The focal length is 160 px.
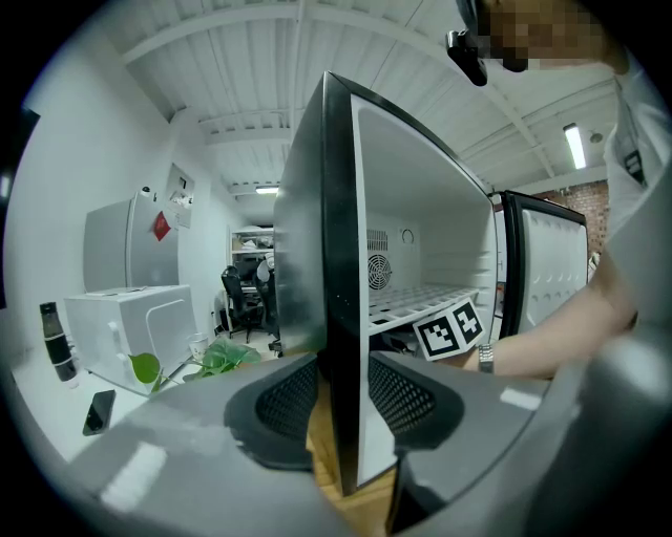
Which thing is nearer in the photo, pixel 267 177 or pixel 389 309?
pixel 389 309

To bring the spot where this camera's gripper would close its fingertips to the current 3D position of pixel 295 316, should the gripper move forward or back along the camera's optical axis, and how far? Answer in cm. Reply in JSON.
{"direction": "forward", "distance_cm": 2.2}

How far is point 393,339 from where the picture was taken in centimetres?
28.9

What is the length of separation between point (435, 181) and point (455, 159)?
4.5cm

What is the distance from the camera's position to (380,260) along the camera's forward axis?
35.8cm

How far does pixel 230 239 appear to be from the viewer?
2.843 m

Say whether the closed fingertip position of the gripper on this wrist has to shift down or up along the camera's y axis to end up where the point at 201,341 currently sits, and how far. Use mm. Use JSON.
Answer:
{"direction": "down", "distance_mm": 176}

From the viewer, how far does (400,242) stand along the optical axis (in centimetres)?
40.2

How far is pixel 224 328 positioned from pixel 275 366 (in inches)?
131.12

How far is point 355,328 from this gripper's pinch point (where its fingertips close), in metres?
0.025

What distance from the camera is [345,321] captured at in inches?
3.38

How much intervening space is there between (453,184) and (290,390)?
0.313 meters

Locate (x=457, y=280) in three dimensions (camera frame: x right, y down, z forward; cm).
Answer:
(28.7, 1.9, 34.6)

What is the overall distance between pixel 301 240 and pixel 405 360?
0.341 feet

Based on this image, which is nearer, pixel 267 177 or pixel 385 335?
pixel 385 335

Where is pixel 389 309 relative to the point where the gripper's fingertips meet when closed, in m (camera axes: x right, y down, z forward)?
(0.047, -0.010, 0.069)

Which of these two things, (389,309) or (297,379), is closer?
(297,379)

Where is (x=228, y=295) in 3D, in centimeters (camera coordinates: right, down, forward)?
(-193.5, 38.3, 235.3)

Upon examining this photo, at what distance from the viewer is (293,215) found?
0.422 feet

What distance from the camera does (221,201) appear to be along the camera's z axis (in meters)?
2.360

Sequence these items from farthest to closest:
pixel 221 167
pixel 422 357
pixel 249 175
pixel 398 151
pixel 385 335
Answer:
1. pixel 249 175
2. pixel 221 167
3. pixel 385 335
4. pixel 422 357
5. pixel 398 151

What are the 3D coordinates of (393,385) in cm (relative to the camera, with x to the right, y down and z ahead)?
(2.7, 6.0, 7.2)

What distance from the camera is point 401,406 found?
0.207 ft

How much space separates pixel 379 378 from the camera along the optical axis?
0.280ft

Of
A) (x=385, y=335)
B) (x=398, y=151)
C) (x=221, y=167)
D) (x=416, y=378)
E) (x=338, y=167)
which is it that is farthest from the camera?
(x=221, y=167)

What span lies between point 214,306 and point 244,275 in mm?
797

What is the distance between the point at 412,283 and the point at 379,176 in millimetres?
316
